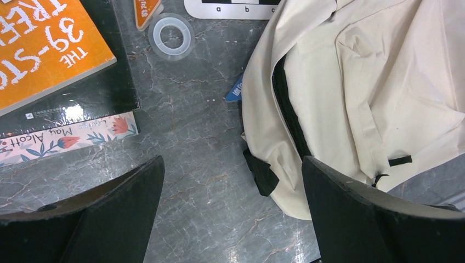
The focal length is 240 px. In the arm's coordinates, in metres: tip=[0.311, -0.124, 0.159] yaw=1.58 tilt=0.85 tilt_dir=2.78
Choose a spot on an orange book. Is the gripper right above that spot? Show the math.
Orange book: pixel (55, 50)
Spot straight below the gripper: (188, 136)
Gap right in the picture ≈ -0.109 m
Gap up in the picture ≈ 0.077 m
Picture right, in the arm's axes = (cos(yaw), sin(yaw)) = (cos(1.58), sin(1.58)) = (-0.009, 1.000)
Picture up, in the arm's axes = (-sin(yaw), cos(yaw)) = (-1.000, -0.009)
Move = gap right × picture right + gap up × picture up = -0.109 × (-0.009, 1.000) + 0.077 × (-1.000, -0.009) = (-0.076, -0.110) m
Goal = tip + move = (0.311, -0.124) + (-0.076, -0.110) = (0.235, -0.234) m
Distance to move = √((-0.076)² + (-0.110)²) = 0.134 m
Lined up (within 0.02 m)? 0.134 ≥ 0.02, so no
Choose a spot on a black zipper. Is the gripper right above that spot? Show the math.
Black zipper: pixel (279, 82)
Spot straight below the gripper: (188, 136)
Gap right in the picture ≈ 0.089 m
Gap up in the picture ≈ 0.060 m
Picture right, in the arm's axes = (cos(yaw), sin(yaw)) = (cos(1.58), sin(1.58)) = (-0.009, 1.000)
Picture up, in the arm's axes = (-sin(yaw), cos(yaw)) = (-1.000, -0.009)
Move = gap right × picture right + gap up × picture up = 0.089 × (-0.009, 1.000) + 0.060 × (-1.000, -0.009) = (-0.061, 0.088) m
Goal = tip + move = (0.311, -0.124) + (-0.061, 0.088) = (0.250, -0.036) m
Distance to move = √((-0.061)² + 0.088²) = 0.107 m
Lined up (within 0.02 m)? 0.107 ≥ 0.02, so no
